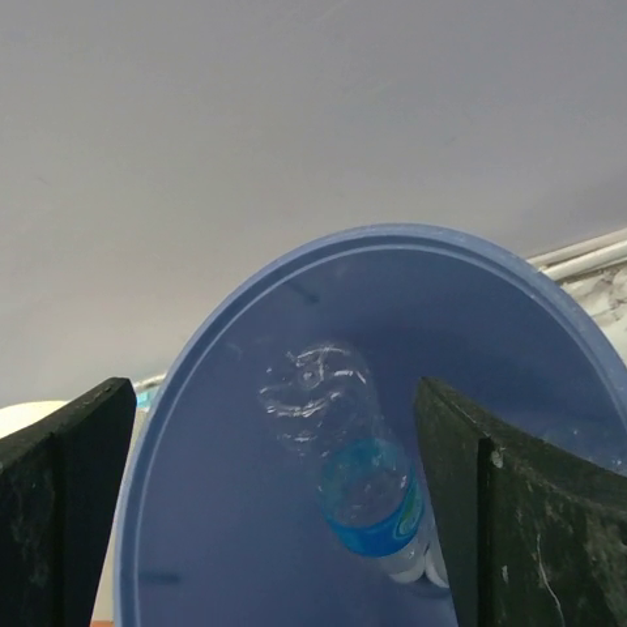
> How far is the blue label at pixel x=375, y=504 from the end of the gripper fingers?
214 millimetres
